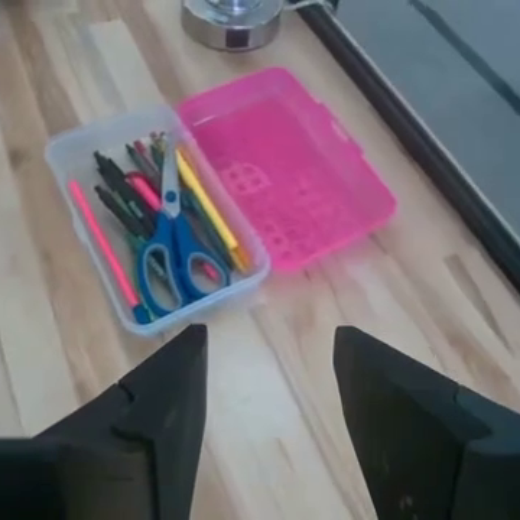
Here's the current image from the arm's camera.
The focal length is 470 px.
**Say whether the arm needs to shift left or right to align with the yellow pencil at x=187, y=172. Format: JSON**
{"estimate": "left"}

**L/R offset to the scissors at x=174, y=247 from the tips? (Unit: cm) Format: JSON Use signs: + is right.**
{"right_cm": -6}

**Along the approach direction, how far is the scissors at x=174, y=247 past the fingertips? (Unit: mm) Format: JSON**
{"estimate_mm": 295}

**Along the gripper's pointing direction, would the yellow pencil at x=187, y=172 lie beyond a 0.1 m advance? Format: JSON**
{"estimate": true}

